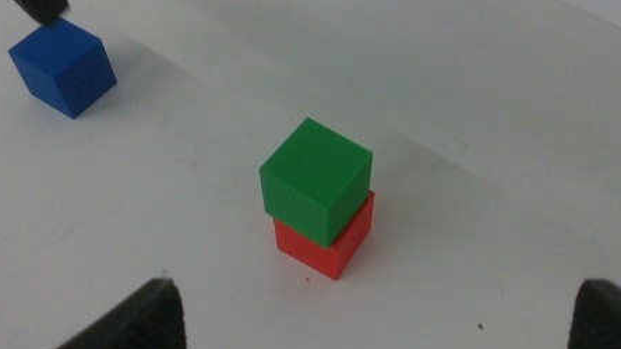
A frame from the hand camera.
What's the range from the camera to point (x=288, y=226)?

0.424 m.

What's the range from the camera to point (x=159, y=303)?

0.105 m.

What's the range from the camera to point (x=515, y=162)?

0.504 m.

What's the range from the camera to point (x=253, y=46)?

0.567 m.

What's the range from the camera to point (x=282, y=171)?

0.375 m.

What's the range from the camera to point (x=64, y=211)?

0.480 m.

